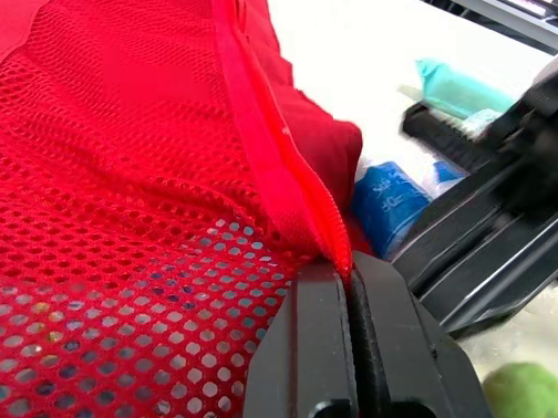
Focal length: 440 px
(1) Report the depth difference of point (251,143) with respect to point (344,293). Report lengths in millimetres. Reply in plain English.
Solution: With point (344,293) set to zero depth, point (251,143) sits at 57 mm.
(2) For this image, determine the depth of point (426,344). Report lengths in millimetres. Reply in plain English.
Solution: Seen from the camera, point (426,344) lies at a depth of 62 mm.
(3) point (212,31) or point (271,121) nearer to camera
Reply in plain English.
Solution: Measured from the camera, the closer of point (212,31) and point (271,121) is point (271,121).
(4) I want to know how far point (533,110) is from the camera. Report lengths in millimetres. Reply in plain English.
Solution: The distance between the lens and point (533,110) is 122 mm.
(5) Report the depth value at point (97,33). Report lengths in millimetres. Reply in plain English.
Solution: Point (97,33) is at a depth of 188 mm.
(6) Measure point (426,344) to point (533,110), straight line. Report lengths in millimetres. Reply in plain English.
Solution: The distance from point (426,344) to point (533,110) is 92 mm.
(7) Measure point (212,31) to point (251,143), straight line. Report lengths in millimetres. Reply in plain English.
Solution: Point (251,143) lies at a distance from point (212,31) of about 102 mm.
